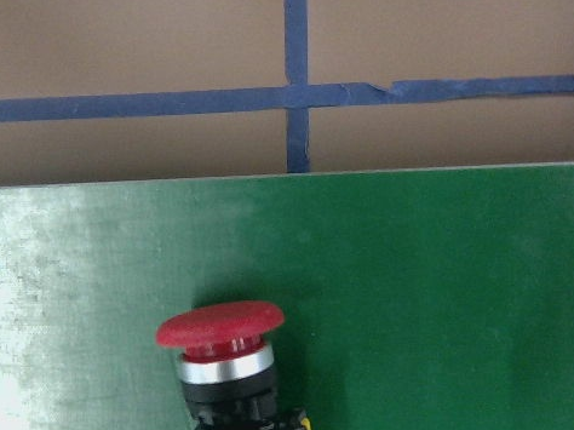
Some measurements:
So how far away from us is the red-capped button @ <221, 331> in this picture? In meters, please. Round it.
0.17 m
